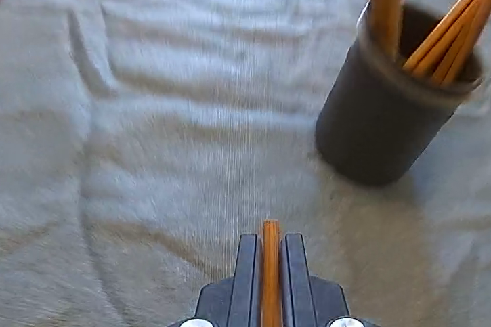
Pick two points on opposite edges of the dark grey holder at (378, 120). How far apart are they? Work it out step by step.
True size ≈ 7.1 cm
Opposite edges: (345, 59), (436, 134)
Apparent size = √((436 − 345)² + (134 − 59)²) = 118 px
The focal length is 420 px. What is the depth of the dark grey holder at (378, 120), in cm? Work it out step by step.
Distance from the camera = focal length × true size / apparent size = 420 × 7.1 / 118 = 25.3 cm
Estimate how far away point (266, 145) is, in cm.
28.1
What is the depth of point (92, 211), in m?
0.220
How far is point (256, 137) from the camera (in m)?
0.284
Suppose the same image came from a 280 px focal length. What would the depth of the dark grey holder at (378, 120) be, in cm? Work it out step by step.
Distance from the camera = focal length × true size / apparent size = 280 × 7.1 / 118 = 16.8 cm
